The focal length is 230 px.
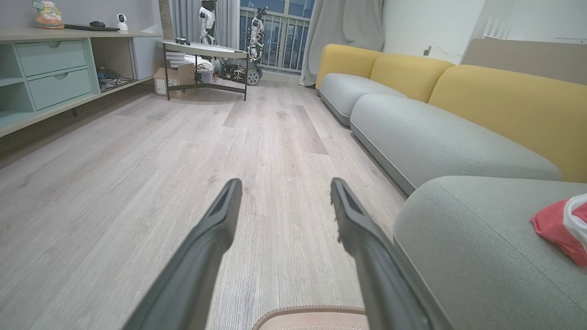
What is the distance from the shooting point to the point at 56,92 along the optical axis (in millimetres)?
1034

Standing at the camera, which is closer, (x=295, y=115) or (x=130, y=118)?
(x=130, y=118)

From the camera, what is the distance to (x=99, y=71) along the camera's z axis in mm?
1507

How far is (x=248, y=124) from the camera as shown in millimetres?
1660

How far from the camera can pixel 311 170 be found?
1.209m

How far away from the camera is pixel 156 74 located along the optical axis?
187.9cm

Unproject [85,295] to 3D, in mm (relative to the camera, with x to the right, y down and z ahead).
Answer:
(-503, 340, 516)

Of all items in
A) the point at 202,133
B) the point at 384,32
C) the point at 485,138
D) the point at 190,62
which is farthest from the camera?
the point at 384,32

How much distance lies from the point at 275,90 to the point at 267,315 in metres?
2.685

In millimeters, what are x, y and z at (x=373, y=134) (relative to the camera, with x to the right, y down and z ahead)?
(508, -142, 1391)

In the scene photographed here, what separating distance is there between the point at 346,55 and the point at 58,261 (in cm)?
283.3

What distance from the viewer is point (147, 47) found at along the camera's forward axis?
5.614 ft

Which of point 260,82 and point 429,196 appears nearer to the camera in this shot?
point 429,196

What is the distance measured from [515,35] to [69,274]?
2876mm

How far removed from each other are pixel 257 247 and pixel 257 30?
2.822 m

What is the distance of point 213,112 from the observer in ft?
5.876

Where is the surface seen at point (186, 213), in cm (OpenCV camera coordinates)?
(-38.0, 20.4, 80.6)

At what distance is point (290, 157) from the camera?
1.301 m

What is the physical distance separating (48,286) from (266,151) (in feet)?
3.264

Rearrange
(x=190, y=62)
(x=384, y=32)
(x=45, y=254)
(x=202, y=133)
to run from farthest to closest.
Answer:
(x=384, y=32), (x=190, y=62), (x=202, y=133), (x=45, y=254)

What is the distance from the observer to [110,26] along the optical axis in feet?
5.651

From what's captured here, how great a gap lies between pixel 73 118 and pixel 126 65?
0.522m

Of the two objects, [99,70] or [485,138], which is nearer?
[485,138]
